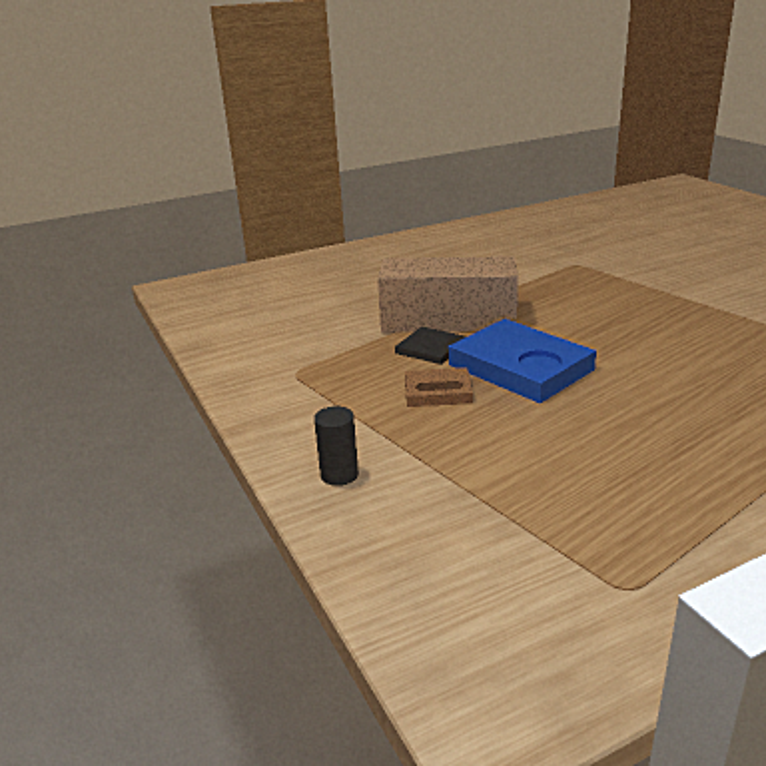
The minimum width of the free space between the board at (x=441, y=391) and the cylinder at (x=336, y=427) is 11 centimeters.
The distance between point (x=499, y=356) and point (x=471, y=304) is 11 centimeters.
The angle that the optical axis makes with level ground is 29 deg.
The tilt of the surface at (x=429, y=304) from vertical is 0 deg.
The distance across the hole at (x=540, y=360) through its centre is 4 centimeters.
